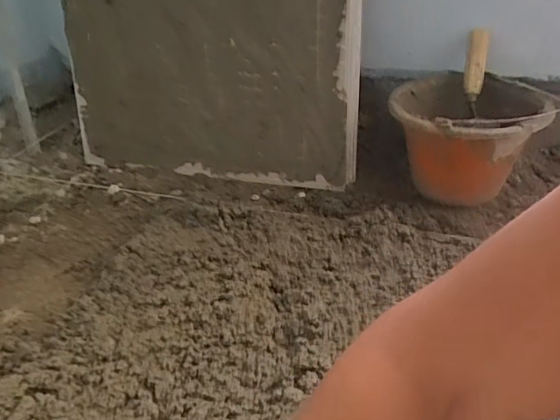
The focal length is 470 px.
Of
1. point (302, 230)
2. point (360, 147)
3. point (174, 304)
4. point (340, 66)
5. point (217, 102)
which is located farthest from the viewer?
point (360, 147)

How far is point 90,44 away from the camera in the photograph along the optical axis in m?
0.934

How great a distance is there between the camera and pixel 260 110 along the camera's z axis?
84.6cm

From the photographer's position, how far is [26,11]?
1071mm

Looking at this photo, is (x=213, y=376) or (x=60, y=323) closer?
(x=213, y=376)

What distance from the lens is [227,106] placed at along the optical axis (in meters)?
0.880

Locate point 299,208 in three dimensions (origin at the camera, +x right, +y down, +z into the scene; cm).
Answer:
(3.5, -0.3, 82.3)

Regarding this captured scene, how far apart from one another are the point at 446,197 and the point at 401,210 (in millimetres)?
77

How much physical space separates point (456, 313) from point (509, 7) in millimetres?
900

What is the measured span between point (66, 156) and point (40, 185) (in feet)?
0.338

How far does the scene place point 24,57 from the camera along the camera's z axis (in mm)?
1118

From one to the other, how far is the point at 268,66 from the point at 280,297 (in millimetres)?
409

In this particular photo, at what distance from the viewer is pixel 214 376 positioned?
530mm

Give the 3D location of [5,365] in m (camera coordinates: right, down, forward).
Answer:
(-0.343, 0.195, 0.616)

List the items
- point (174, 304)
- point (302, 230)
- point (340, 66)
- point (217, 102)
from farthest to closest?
point (217, 102), point (340, 66), point (302, 230), point (174, 304)

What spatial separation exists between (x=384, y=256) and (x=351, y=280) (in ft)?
0.204

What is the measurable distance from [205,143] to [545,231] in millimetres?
779

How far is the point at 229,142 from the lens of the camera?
35.53 inches

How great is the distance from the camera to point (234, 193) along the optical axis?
908mm

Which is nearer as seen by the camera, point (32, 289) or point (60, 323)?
point (60, 323)

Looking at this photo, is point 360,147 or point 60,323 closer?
point 60,323

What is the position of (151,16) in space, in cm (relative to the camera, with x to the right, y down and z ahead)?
(-23.5, -35.5, 88.5)

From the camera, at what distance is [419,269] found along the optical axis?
61.7 cm
